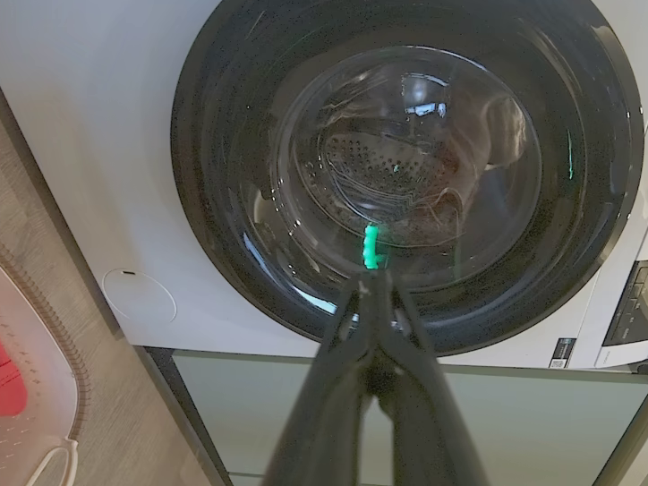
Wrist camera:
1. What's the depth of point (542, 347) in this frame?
57.6 centimetres
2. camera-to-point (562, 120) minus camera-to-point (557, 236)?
-6.9 centimetres
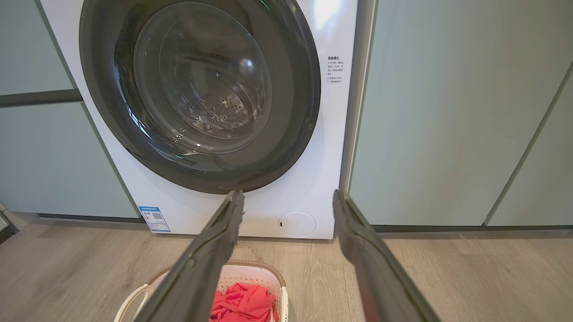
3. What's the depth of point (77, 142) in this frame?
57.3 centimetres
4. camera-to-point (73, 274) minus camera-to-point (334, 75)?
19.9 centimetres
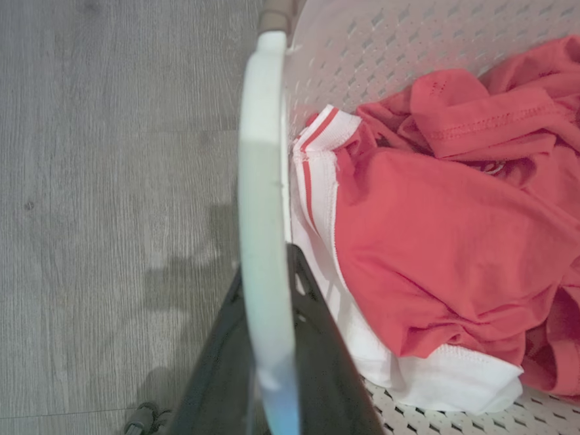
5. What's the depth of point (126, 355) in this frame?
35.6 centimetres
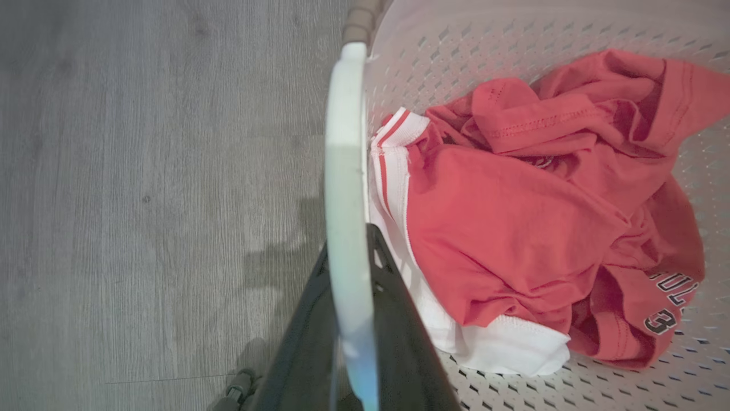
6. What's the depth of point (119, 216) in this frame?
35.8 centimetres
